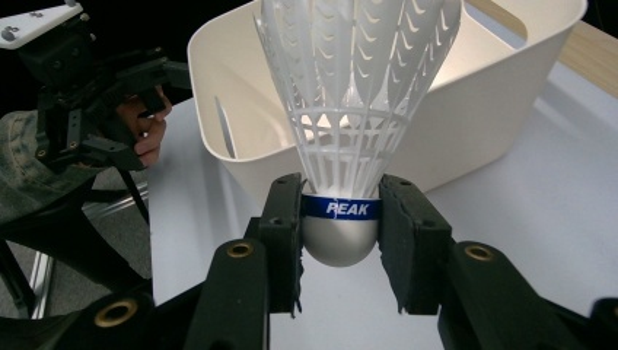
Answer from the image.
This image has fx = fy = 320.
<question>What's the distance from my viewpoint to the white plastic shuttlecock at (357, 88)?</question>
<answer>68 mm</answer>
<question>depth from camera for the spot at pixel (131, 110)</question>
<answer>336 mm</answer>
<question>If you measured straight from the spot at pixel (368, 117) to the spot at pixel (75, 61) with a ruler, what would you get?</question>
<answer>292 mm</answer>
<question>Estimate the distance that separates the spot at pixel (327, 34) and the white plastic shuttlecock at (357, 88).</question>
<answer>13 mm</answer>
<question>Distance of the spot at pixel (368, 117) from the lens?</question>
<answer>70 mm</answer>
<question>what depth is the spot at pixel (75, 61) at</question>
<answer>260 mm</answer>
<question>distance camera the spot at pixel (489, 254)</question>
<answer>66 mm</answer>
